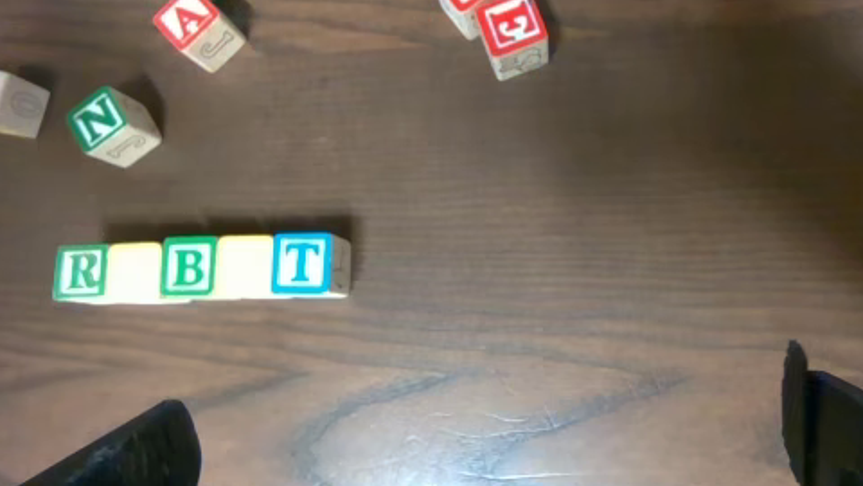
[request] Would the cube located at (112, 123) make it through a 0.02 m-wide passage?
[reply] no
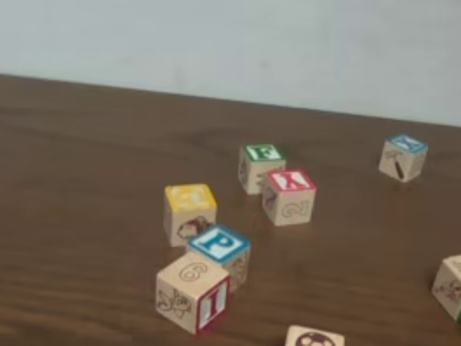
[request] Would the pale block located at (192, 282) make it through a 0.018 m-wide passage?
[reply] no
